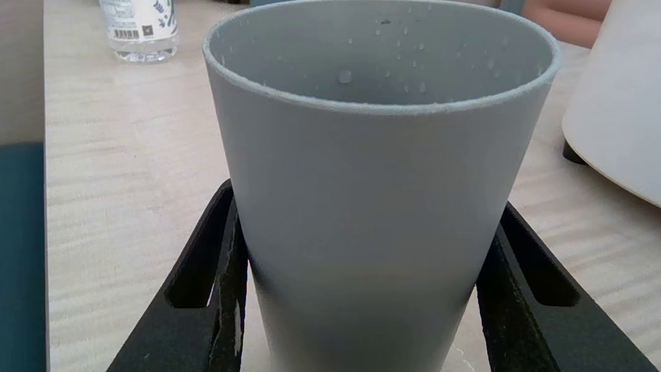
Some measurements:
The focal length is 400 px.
[request] Tell me how far into the scene the surface at <333, 75> sits, measured from the camera. (in cm) Roughly is fine. Use a full sentence.
[reply] The surface at <333, 75> appears at a camera distance of 12cm.
[request] Give me the range from the camera to the cup located at <377, 186>. (in cm) Roughly is fine. Use a full sentence.
[reply] The camera sees the cup located at <377, 186> at a depth of 7cm.
[request] Can you tell if the surface at <154, 26> is closer to the camera than the surface at <341, 228>?
[reply] Nope
[request] Estimate the camera's range to the surface at <374, 268>. (in cm) Roughly is fine. Use a full sentence.
[reply] The camera sees the surface at <374, 268> at a depth of 9cm.
[request] Estimate the distance that separates the cup located at <377, 186> and the surface at <272, 33>. (in cm) Roughly is fine. Use a full sentence.
[reply] The distance from the cup located at <377, 186> to the surface at <272, 33> is 6cm.
[request] Report the point-to-point distance between the surface at <341, 228> and the surface at <427, 34>. (in cm) Roughly is fine. Use a full sentence.
[reply] The segment joining the surface at <341, 228> and the surface at <427, 34> has a length of 7cm.
[request] depth of the surface at <606, 148>
(in cm) Roughly is fine. Use a full sentence.
[reply] From the lens, the surface at <606, 148> is about 25cm away.
